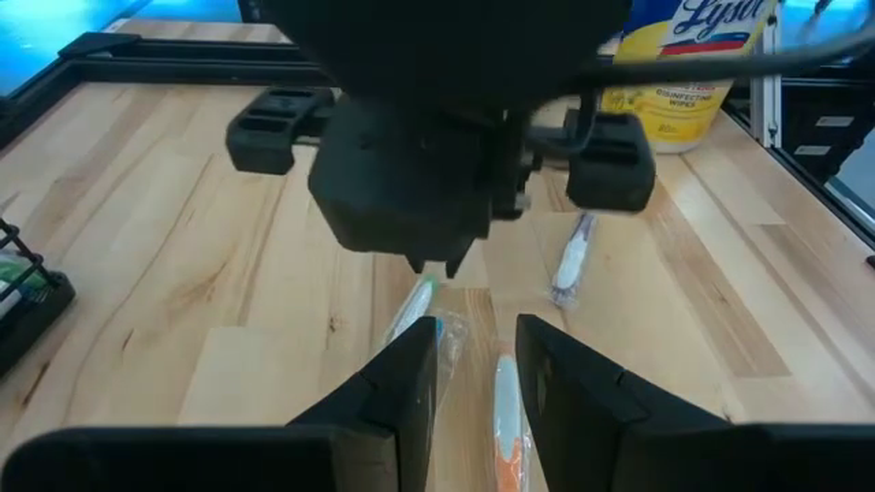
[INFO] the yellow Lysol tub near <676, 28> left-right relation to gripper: right
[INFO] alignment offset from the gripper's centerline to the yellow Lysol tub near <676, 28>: right: 18.2 cm, then up: 10.4 cm
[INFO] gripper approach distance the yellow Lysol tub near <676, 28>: 30.5 cm
